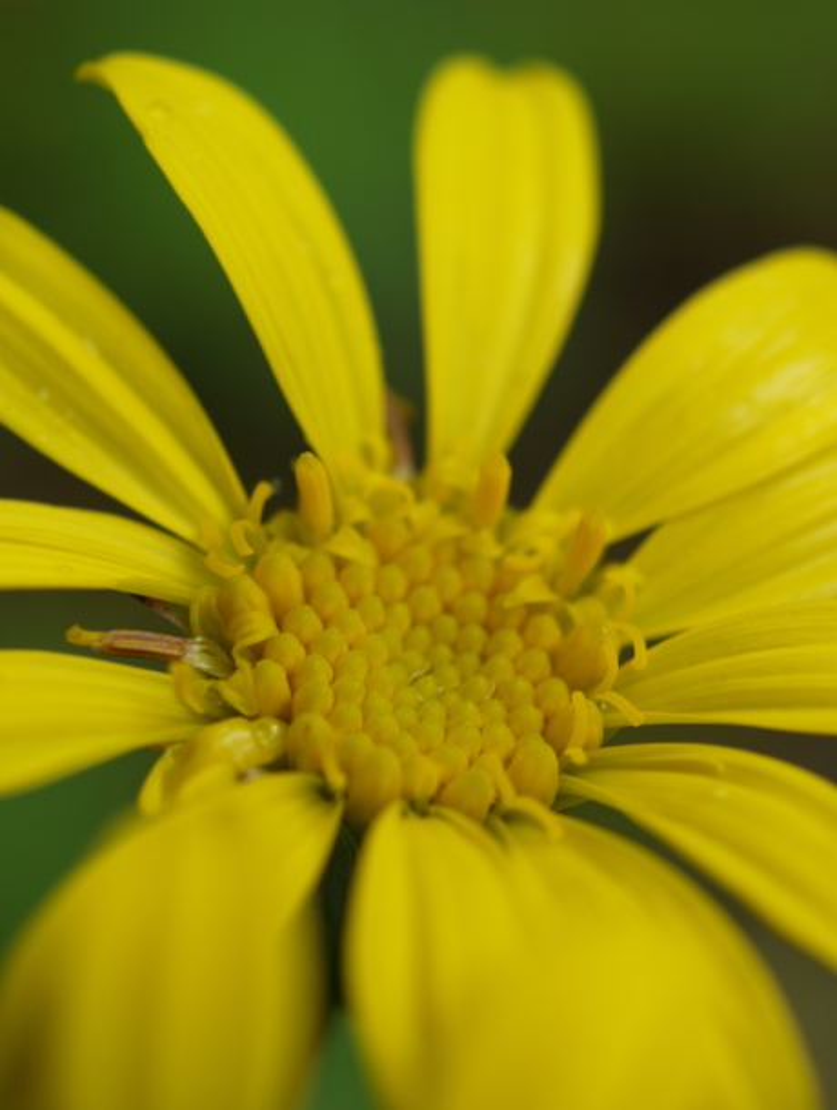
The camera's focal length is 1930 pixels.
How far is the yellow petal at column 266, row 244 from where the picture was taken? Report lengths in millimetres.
52

